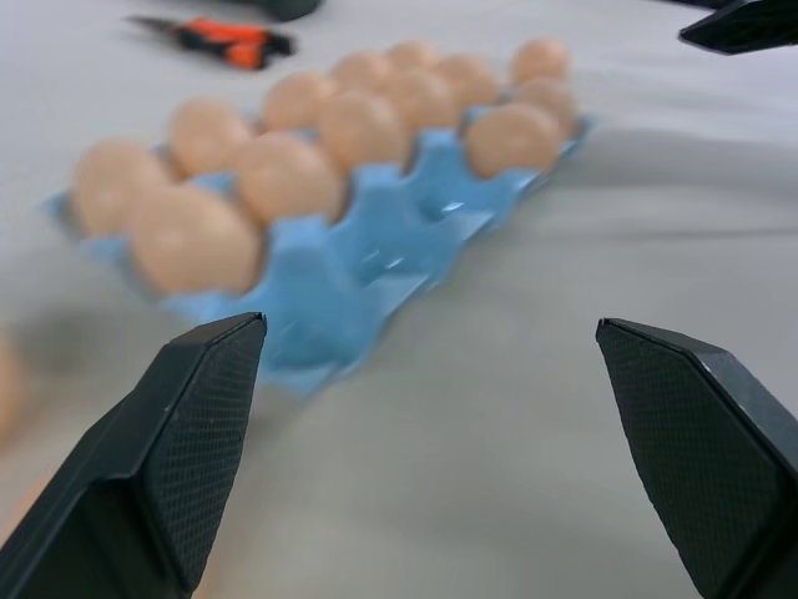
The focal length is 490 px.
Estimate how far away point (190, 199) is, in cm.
18.0
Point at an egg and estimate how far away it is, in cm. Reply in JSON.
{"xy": [192, 243], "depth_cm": 16.5}
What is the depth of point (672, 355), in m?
0.076
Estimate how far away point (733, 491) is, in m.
0.063
